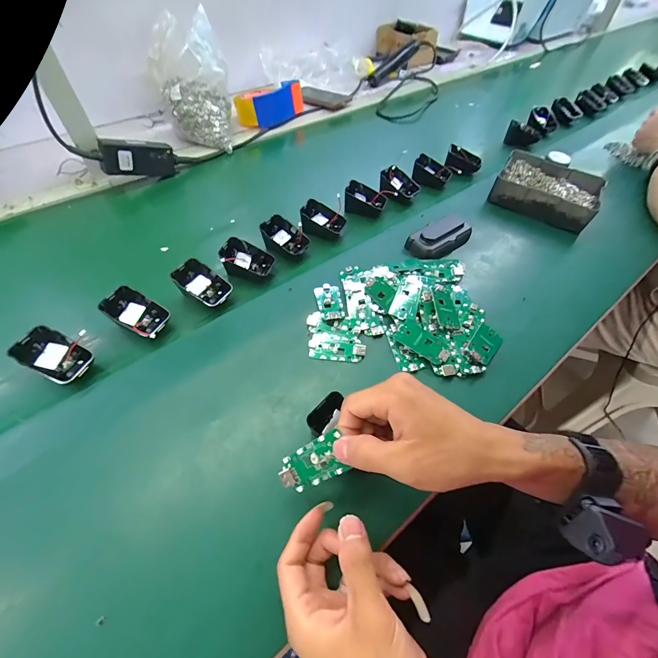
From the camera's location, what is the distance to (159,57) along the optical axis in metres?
0.68

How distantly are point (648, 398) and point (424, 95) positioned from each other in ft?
3.17

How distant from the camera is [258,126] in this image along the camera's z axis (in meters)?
0.74

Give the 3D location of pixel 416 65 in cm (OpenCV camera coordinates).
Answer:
(27.7, -83.4, 104.7)

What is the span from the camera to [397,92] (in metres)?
0.99

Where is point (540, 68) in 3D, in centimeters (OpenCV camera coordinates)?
(73.8, -91.2, 115.6)

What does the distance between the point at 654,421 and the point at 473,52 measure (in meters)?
1.36

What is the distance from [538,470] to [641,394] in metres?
0.72

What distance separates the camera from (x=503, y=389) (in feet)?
1.26

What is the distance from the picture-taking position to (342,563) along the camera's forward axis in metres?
0.22

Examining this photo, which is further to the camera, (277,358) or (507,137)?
(507,137)

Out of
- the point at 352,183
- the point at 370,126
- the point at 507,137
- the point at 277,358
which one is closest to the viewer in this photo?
the point at 277,358

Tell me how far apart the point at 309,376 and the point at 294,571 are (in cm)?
17.9

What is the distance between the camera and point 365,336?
1.300 feet

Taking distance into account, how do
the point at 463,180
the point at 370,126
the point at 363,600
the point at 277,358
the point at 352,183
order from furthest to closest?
1. the point at 370,126
2. the point at 463,180
3. the point at 352,183
4. the point at 277,358
5. the point at 363,600

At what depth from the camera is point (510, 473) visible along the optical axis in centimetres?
22.9

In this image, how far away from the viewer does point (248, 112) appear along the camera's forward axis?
71.9 centimetres

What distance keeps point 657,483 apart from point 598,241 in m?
0.39

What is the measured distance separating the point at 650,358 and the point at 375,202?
650mm

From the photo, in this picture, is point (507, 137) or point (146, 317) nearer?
point (146, 317)

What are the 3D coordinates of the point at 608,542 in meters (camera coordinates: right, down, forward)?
(0.186, 0.142, 0.220)

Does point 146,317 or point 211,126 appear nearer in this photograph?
point 146,317

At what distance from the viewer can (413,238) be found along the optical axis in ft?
1.58
